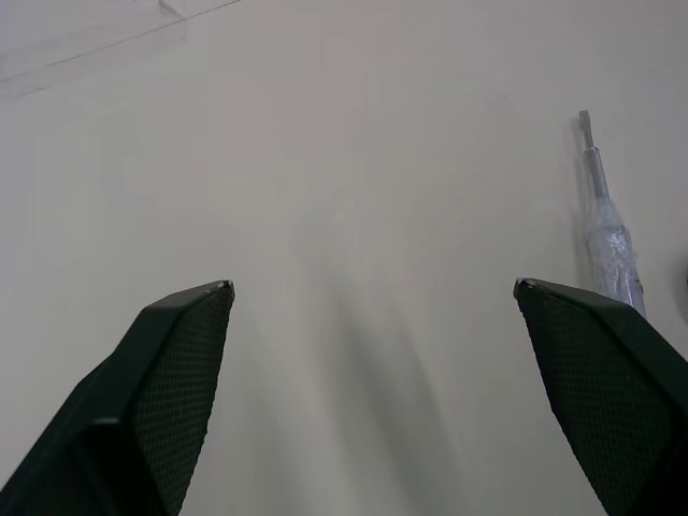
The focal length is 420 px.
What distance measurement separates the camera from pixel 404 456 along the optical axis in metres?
0.14

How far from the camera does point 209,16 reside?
26.4cm

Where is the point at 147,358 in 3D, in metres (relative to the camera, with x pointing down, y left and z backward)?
(0.014, 0.029, -0.062)

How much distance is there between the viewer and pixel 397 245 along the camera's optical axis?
170mm

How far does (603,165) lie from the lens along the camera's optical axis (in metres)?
0.17

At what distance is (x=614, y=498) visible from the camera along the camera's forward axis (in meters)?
0.07

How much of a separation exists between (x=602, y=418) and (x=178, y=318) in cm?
7.2

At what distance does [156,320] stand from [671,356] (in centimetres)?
8.0

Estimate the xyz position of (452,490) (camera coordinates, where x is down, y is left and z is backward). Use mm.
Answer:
(70, -33, -126)

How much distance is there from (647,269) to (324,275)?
0.12 metres

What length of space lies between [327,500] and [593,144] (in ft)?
0.57

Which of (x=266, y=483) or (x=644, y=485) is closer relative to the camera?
(x=644, y=485)

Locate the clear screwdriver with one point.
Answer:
[606,231]

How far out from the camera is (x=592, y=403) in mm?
71

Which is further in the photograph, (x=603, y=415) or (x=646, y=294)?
(x=646, y=294)

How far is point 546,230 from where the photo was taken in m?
0.16

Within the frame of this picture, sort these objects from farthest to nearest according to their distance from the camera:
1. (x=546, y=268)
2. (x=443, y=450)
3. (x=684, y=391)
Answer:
(x=546, y=268)
(x=443, y=450)
(x=684, y=391)

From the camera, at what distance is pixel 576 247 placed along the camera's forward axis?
0.16 m
